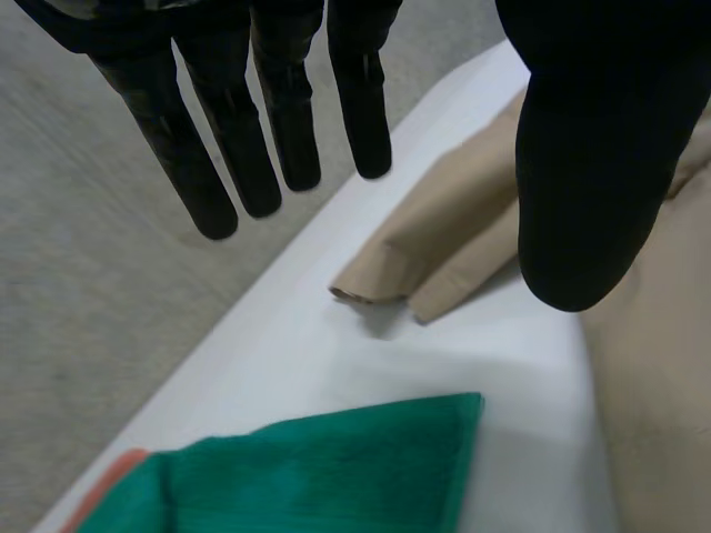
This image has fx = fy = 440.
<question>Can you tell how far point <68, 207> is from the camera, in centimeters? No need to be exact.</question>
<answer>53 cm</answer>
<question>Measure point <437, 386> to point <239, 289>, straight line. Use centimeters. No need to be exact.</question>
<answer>47 cm</answer>
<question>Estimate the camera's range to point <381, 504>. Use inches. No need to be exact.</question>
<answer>8 in</answer>
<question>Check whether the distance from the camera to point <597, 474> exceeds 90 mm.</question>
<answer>Yes</answer>
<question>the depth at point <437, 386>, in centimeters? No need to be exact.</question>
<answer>23 cm</answer>
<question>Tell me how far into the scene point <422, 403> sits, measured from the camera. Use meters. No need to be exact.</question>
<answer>0.22 m</answer>
